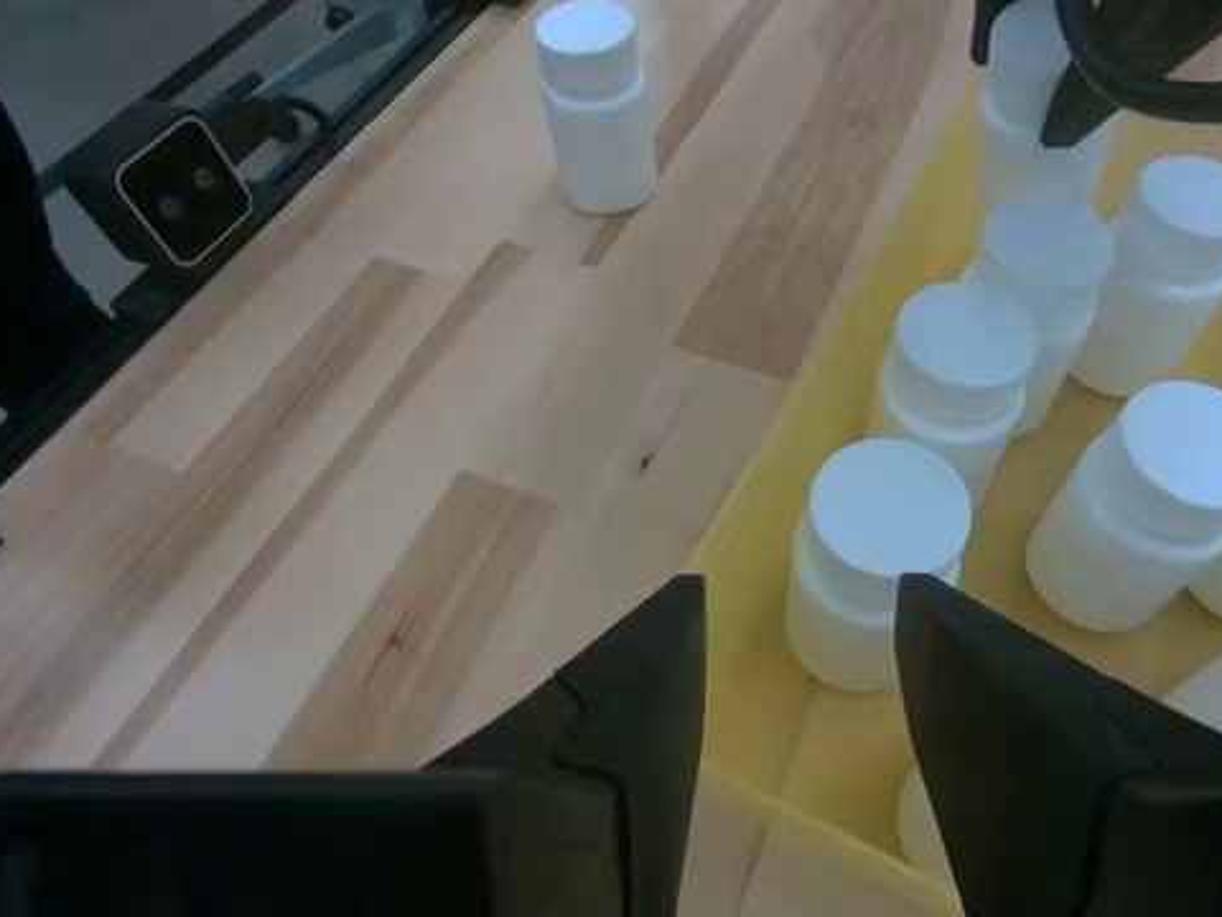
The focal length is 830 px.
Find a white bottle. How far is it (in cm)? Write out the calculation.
Pixel: (1192, 217)
Endpoints: (1105, 392), (1219, 164)
Span in pixels = sqrt((1219 - 1105)^2 + (392 - 164)^2) = 255 px
Physical span: about 7.6 cm
Distance = focal length * physical span / span in pixels = 830 * 7.6 / 255 = 24.7 cm
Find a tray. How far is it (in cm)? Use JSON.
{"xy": [808, 755], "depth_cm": 22.1}
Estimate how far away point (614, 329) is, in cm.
30.6
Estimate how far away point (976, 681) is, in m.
0.08
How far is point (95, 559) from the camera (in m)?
0.26
